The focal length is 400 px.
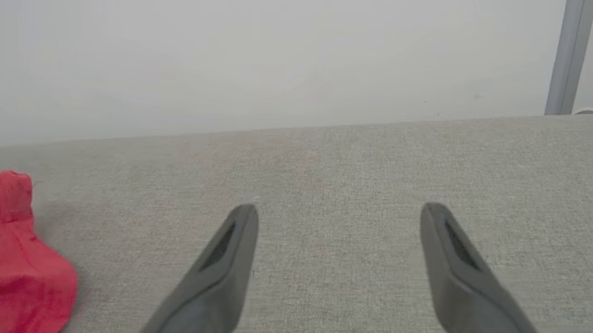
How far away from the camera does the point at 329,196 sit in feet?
1.032

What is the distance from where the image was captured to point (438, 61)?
20.95 inches

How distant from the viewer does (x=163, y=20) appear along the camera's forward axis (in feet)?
1.820

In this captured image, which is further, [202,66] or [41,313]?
[202,66]

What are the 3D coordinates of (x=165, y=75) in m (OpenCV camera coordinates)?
(-0.189, -0.132, 0.599)

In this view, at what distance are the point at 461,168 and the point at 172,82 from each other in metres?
0.441

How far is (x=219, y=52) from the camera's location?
1.867ft

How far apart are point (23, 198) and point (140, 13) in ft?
1.131

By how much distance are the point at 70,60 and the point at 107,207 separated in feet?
1.197

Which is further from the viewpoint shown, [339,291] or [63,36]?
[63,36]

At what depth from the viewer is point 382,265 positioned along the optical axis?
9.86 inches

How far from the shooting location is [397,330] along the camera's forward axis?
215 mm

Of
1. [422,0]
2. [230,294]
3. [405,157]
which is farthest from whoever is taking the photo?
[422,0]

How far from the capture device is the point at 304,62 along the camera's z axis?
1.838 ft

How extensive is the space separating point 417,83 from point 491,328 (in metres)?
0.522

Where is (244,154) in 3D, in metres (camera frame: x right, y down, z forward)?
(-0.049, -0.011, 0.394)

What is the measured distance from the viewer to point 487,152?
339mm

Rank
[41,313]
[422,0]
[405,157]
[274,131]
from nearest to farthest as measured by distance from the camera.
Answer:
[41,313], [405,157], [274,131], [422,0]

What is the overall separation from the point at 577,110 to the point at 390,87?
314 mm

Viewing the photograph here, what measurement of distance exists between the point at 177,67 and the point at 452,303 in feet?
1.878

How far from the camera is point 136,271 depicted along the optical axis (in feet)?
0.919

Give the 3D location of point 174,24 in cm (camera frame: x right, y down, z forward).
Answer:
(-16.5, -19.3, 55.5)

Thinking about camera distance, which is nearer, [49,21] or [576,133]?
[576,133]
